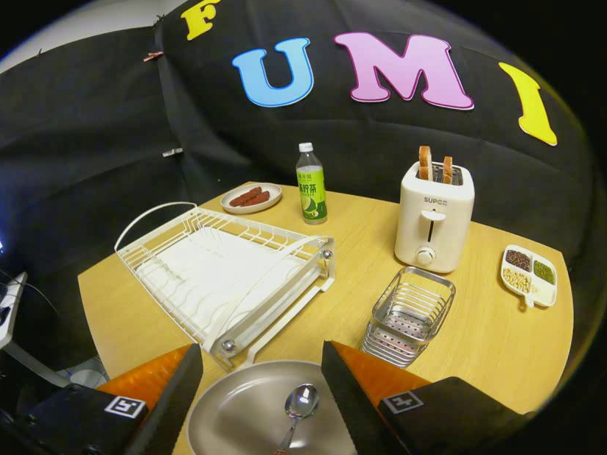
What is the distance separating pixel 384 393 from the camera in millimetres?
72

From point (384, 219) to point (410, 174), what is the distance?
0.654 feet

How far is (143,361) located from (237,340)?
0.158m

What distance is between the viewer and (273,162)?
85.4 cm

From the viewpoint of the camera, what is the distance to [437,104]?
1.590 feet

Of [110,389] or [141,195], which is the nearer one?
[110,389]

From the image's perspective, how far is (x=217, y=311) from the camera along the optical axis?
0.320 meters

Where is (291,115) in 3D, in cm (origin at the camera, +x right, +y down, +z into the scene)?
(-2.4, -42.4, 71.3)

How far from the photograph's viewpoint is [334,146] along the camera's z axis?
28.02 inches

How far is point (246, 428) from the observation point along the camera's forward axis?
0.155m

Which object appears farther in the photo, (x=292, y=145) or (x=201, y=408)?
(x=292, y=145)

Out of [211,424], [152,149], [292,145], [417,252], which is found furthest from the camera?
[152,149]

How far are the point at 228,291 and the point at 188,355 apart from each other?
271mm

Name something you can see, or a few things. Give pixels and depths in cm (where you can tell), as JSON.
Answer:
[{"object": "grey metal plate", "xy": [243, 426], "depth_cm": 15.7}, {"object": "white toaster", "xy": [434, 216], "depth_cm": 31.9}, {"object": "small wire basket", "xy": [409, 316]}, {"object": "white dish rack", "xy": [228, 272], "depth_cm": 41.8}, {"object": "wooden table", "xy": [486, 338]}, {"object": "green bottle", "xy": [311, 185], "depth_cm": 51.5}]

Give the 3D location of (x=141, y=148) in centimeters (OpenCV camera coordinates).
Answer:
(-67.9, -42.4, 82.4)

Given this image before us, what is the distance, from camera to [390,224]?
53.7 cm

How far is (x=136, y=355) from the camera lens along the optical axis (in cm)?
24.5

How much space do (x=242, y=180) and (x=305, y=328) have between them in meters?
0.822
